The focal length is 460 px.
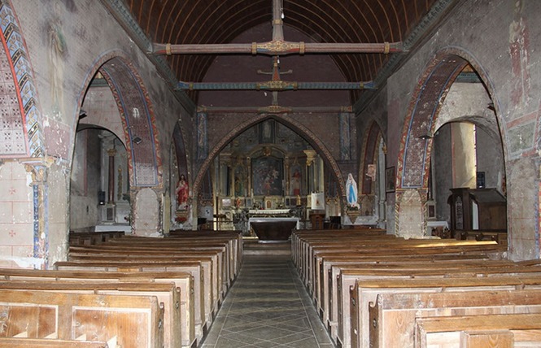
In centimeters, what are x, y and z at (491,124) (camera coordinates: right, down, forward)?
(596, -132, 1241)

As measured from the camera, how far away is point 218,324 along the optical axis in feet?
18.7

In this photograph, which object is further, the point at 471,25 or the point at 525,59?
the point at 471,25

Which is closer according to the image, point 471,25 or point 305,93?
point 471,25

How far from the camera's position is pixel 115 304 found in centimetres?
289

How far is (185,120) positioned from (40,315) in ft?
41.0

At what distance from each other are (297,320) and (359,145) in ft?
36.3

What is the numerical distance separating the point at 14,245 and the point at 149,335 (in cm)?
378

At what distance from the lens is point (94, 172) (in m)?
16.3

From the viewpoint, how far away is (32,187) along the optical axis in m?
5.70

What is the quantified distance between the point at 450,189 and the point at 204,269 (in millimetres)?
10837

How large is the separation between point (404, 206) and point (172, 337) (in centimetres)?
816

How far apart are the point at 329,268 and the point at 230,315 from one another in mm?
1715

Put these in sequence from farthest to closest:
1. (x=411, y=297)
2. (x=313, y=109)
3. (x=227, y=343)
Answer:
1. (x=313, y=109)
2. (x=227, y=343)
3. (x=411, y=297)

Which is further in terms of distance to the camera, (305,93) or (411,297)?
(305,93)

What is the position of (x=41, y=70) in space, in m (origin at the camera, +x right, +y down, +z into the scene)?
(-2.83, -1.28, 5.70)

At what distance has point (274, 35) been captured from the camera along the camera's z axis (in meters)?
9.70

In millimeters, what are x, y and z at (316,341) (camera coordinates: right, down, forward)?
(492, 1807, 4984)

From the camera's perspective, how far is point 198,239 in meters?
9.59

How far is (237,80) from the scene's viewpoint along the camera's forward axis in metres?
16.9

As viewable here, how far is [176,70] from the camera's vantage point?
42.5 feet

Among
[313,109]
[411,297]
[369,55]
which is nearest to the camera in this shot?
[411,297]

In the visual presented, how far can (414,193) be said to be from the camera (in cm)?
1079
